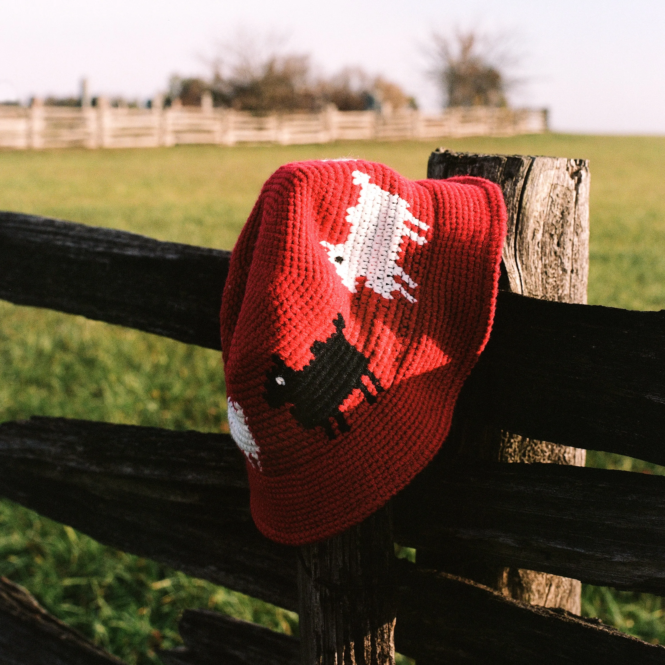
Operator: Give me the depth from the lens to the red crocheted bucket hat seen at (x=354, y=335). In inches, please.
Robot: 29.4
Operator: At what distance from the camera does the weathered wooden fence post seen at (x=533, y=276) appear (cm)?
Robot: 87.8
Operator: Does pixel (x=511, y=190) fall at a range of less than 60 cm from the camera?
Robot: no
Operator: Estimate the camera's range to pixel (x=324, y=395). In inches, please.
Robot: 28.9
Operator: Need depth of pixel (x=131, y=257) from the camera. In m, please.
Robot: 1.035
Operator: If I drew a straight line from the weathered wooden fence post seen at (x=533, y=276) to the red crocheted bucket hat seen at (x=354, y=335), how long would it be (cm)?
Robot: 21.4
